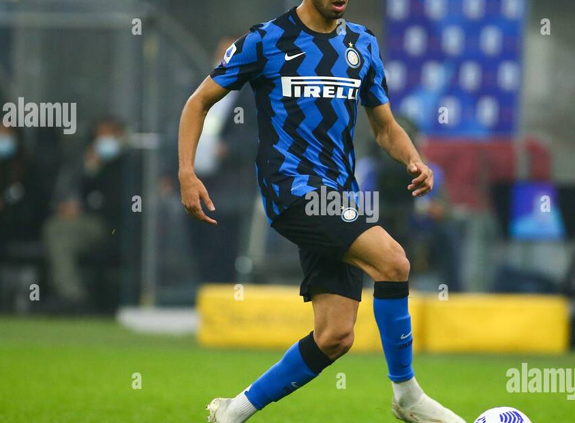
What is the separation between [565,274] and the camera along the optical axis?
1455 cm

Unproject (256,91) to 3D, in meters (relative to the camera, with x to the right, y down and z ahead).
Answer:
(-0.13, -0.51, 6.03)

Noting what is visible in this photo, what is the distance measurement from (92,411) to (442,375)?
3172 millimetres

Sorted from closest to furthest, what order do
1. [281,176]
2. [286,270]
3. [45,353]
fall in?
1. [281,176]
2. [45,353]
3. [286,270]

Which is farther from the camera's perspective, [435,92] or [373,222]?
[435,92]

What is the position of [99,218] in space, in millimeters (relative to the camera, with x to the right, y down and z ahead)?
(-2041, 75, 15497)

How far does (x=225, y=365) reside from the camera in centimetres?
1066

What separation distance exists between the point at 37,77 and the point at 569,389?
8.90m

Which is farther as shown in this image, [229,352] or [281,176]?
[229,352]

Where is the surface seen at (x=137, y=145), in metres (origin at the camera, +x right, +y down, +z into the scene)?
(-1.62, -0.71, 15.42)

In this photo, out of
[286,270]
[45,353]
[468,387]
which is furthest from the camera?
[286,270]

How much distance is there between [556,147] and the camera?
15700mm

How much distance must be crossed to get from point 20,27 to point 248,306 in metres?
5.62

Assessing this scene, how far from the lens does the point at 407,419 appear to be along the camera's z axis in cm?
601

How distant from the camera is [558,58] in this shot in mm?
16176

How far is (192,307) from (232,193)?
1.36m

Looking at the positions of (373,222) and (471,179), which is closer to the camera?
(373,222)

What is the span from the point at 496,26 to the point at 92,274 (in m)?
5.11

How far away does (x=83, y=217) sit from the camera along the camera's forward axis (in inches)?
610

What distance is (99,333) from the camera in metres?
13.6

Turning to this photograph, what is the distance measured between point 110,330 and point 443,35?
471 centimetres

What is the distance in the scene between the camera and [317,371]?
585cm

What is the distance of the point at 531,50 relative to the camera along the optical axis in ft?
53.7
